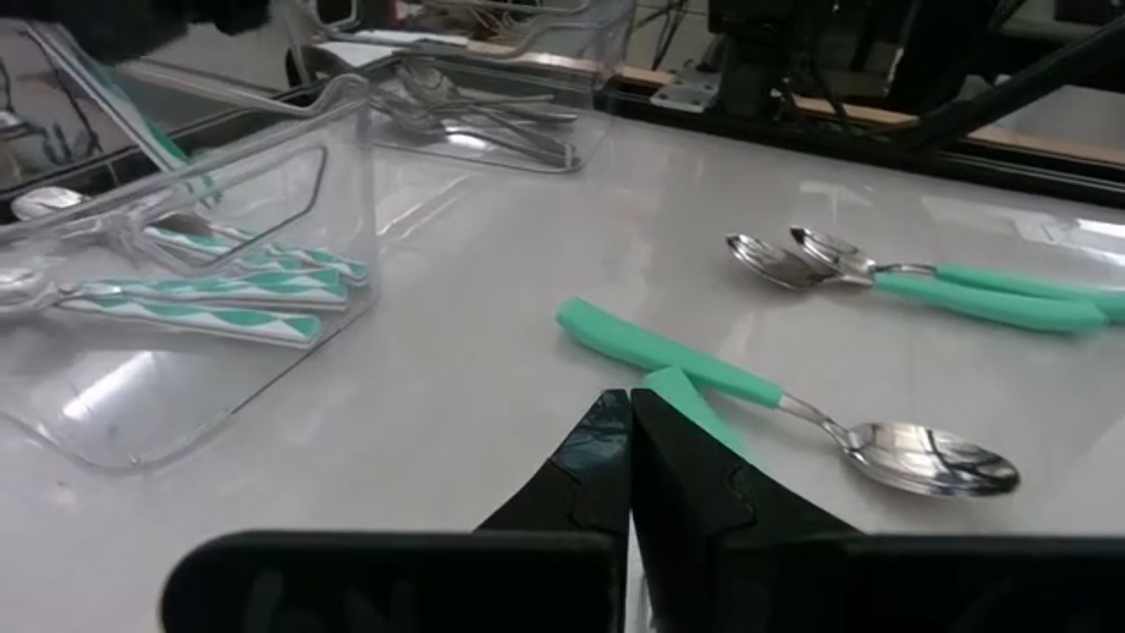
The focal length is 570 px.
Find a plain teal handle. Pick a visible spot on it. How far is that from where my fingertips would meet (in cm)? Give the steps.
Where the fingertips would meet: at (620, 420), depth ≈ 11.0 cm
Plain teal handle: at (595, 327), depth ≈ 27.6 cm
Forward = object depth - fingertip depth = 27.6 - 11.0 = 16.6 cm
Right of the fingertips ≈ 0.3 cm
Down from the fingertips ≈ -1.6 cm
Straight-line distance = √(forward² + right² + down²) = √(16.6² + 0.3² + (-1.6)²) = 16.7 cm
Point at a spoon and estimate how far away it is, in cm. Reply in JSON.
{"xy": [916, 458], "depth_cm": 22.1}
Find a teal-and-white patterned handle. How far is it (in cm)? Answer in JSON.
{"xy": [259, 326], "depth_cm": 26.7}
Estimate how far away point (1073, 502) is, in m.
0.224
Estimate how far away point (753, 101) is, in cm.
50.6
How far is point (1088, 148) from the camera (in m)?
0.499
